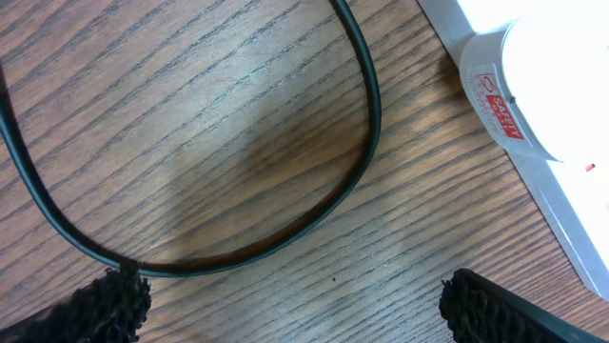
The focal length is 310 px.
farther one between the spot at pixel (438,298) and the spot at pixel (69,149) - The spot at pixel (438,298).
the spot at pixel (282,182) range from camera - 5.5 inches.
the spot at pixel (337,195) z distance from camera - 5.6 inches.
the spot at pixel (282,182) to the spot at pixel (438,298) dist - 3.9 inches.
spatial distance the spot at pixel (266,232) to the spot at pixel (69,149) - 3.7 inches.
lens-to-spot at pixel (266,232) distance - 5.7 inches.
